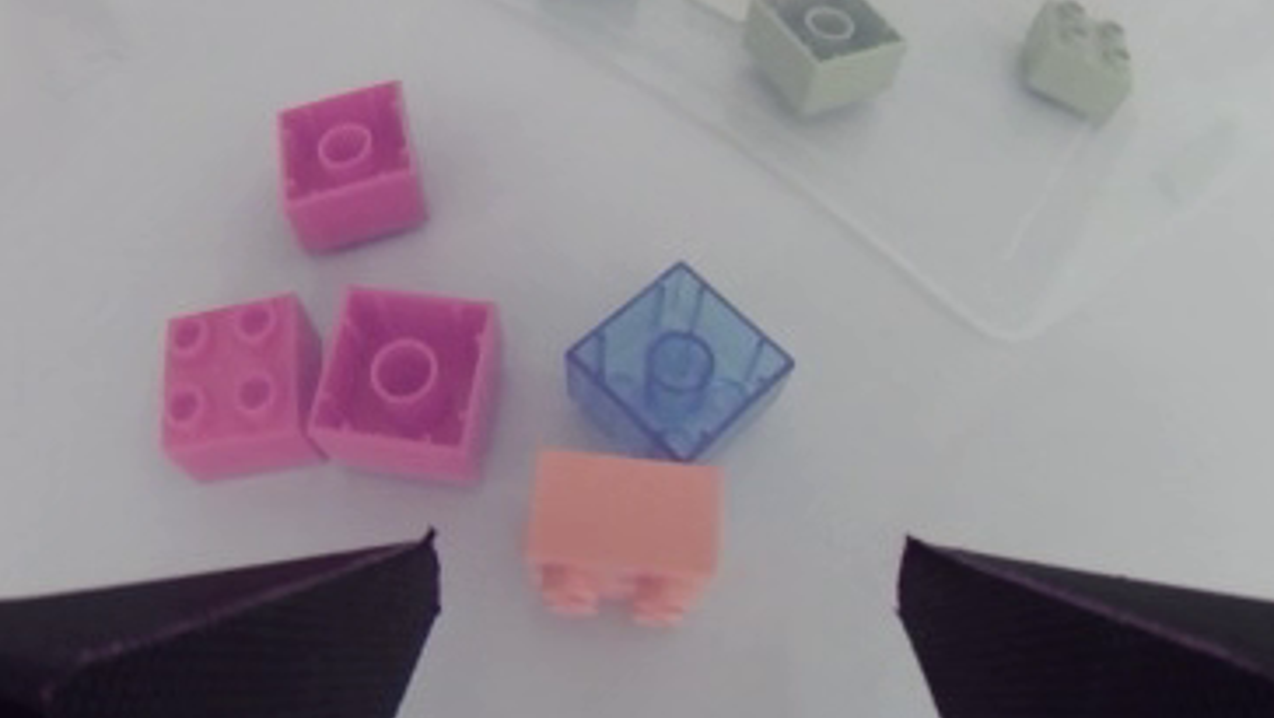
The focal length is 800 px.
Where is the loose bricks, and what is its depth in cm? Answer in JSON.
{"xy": [400, 383], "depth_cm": 15.0}
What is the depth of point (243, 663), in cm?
5.6
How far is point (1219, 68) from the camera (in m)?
0.262
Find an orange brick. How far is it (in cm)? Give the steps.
Pixel: (624, 520)
Opposite edges: (526, 526), (717, 549)
Size in pixels = sqrt((717 - 526)^2 + (549 - 526)^2) = 192 px
True size: about 3.1 cm
Distance from the camera = focal length * true size / size in pixels = 800 * 3.1 / 192 = 12.9 cm
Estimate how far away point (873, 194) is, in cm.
20.3
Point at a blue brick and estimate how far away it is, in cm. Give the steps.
Pixel: (680, 362)
Opposite edges: (613, 313), (732, 432)
Size in pixels = sqrt((732 - 613)^2 + (432 - 313)^2) = 168 px
True size: about 3.2 cm
Distance from the camera = focal length * true size / size in pixels = 800 * 3.2 / 168 = 15.2 cm
